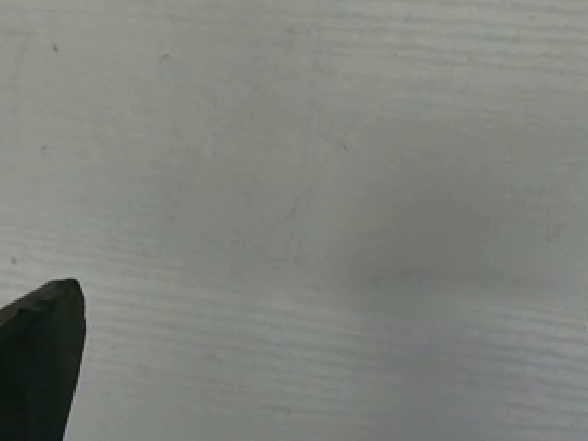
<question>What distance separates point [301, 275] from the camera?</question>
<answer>248 millimeters.</answer>
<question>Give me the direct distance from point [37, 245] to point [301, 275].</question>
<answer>79 millimeters.</answer>
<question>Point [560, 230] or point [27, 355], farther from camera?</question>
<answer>Point [560, 230].</answer>
